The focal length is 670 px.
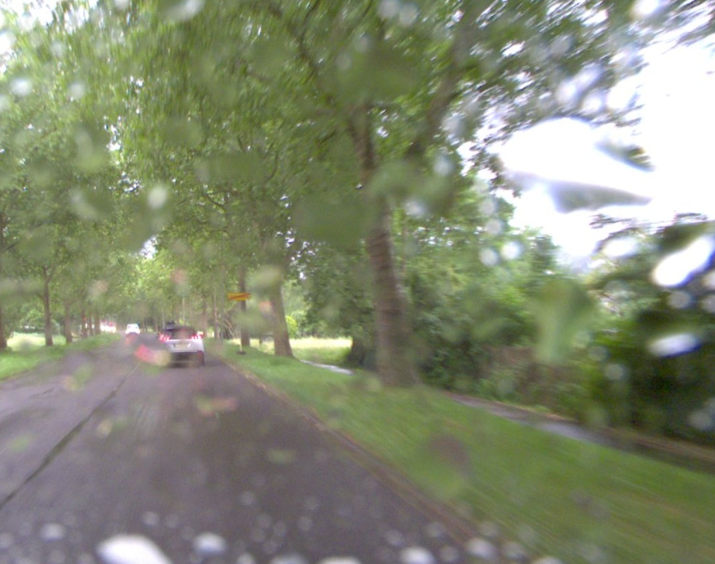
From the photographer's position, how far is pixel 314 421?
10.4 m

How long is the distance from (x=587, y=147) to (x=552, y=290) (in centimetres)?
1342

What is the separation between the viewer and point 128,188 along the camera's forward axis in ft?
101

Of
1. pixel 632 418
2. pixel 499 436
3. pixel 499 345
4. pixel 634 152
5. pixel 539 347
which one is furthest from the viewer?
pixel 499 345

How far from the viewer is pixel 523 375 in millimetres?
23002

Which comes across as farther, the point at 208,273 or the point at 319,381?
the point at 208,273

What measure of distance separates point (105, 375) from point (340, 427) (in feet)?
41.9

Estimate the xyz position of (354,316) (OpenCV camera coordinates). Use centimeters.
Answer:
(-55, 173, 3390)

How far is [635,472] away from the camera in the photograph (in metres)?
6.35

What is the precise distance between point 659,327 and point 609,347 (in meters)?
1.91

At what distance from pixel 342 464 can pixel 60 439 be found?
396 centimetres

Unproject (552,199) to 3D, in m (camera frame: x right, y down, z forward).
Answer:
(3.06, -1.35, 12.80)

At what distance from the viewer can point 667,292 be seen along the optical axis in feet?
52.1

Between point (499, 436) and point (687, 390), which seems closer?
point (499, 436)

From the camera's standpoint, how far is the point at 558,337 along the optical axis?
82.6 ft

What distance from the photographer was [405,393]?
13.3m

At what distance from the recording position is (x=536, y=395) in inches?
875

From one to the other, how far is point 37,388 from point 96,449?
9.14 meters

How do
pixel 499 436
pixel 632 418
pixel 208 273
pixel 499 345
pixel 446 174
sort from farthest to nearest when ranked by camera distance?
1. pixel 208 273
2. pixel 499 345
3. pixel 446 174
4. pixel 632 418
5. pixel 499 436

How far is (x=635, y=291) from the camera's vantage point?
16033mm

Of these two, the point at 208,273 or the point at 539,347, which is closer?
the point at 539,347

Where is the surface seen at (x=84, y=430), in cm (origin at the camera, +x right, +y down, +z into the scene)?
(-397, 213, 892)

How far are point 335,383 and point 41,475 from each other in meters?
8.98
